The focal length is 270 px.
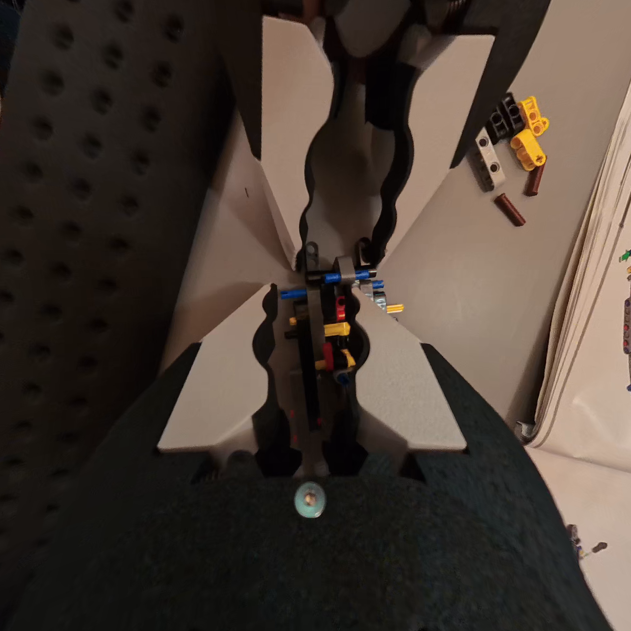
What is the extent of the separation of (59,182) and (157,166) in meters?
0.047

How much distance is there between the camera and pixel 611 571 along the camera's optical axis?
0.650 ft

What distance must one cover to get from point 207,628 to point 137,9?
219 millimetres

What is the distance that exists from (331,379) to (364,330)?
7.1cm

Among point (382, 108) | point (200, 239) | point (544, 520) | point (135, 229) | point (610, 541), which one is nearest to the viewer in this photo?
point (544, 520)

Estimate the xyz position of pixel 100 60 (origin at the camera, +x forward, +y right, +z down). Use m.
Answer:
(0.127, -0.103, -0.122)

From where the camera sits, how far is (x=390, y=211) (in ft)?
0.420

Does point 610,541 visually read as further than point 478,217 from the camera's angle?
Yes

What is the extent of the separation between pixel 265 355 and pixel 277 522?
2.42 inches

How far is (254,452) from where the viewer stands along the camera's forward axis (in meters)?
0.073

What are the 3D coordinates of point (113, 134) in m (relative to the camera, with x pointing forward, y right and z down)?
(0.131, -0.099, -0.089)

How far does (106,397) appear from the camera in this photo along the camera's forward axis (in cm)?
14.5

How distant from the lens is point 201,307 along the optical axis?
0.163m

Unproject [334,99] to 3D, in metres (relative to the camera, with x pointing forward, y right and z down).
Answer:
(0.093, 0.007, -0.075)

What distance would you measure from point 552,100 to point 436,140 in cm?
13.1

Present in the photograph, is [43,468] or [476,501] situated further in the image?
[43,468]

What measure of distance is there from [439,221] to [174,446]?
6.98 inches

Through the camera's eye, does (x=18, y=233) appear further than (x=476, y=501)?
Yes

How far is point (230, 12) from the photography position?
0.078 meters

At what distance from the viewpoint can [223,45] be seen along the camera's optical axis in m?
0.083

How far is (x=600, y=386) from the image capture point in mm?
174

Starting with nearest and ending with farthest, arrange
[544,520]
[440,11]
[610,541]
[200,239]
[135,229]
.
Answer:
[544,520] → [440,11] → [135,229] → [200,239] → [610,541]

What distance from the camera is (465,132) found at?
0.341 ft
